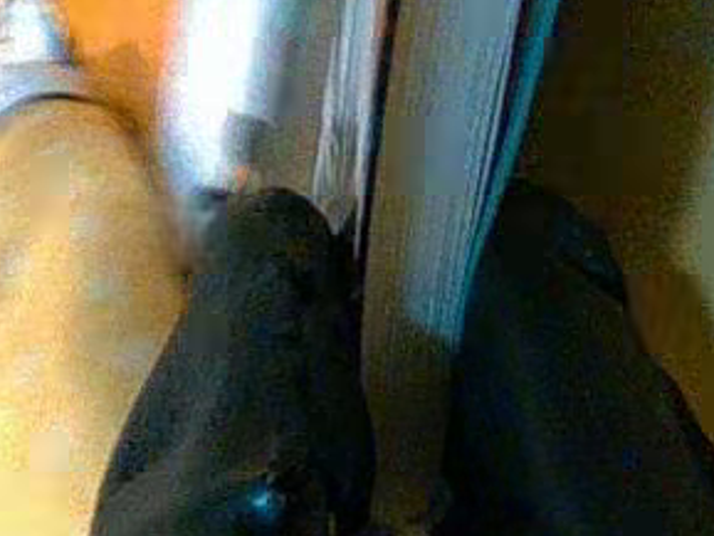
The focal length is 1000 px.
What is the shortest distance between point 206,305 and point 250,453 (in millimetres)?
12

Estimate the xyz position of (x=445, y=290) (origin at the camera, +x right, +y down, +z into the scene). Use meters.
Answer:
(0.007, 0.002, 0.077)

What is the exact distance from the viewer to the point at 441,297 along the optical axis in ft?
0.25

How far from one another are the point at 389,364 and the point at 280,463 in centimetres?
1.6

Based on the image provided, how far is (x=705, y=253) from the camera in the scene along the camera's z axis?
0.09m

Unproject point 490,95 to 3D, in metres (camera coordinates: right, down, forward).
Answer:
(0.009, -0.012, 0.072)

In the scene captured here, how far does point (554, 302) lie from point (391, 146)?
0.63 inches

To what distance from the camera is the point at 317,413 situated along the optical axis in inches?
2.69

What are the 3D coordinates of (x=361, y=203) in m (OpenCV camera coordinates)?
(0.000, -0.005, 0.076)

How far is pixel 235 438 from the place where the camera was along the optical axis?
0.07m

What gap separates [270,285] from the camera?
0.07 metres

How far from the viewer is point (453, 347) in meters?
0.08

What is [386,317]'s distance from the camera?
0.255 feet

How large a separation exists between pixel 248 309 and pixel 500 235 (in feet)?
0.06

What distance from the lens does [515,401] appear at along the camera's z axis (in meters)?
0.07

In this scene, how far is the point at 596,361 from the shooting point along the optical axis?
7.1 cm
